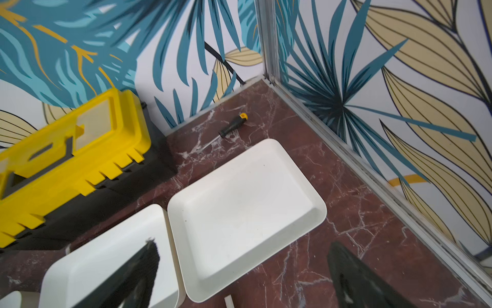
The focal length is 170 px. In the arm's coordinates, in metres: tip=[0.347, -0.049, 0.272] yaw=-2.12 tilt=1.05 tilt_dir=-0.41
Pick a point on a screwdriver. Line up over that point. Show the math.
Screwdriver: pixel (233, 125)
Spot straight below the gripper: (275, 264)
Offset right in the picture ≈ -0.081 m
Offset up in the picture ≈ 0.294 m
Picture right, in the arm's axes = (cos(yaw), sin(yaw)) = (cos(-2.12), sin(-2.12)) = (-0.522, -0.853)
Picture up, in the arm's axes = (-sin(yaw), cos(yaw)) = (0.853, -0.522)
Move = offset right * picture right + offset up * picture up = -0.081 * (-0.522, -0.853) + 0.294 * (0.853, -0.522) = (0.293, -0.084) m
New position = tip + move = (0.347, -0.049) + (0.293, -0.084) = (0.640, -0.133) m
Distance to move = sqrt(0.293^2 + (-0.084)^2) = 0.305 m
Lined up before the move (within 0.02 m)? 0.305 >= 0.02, so no
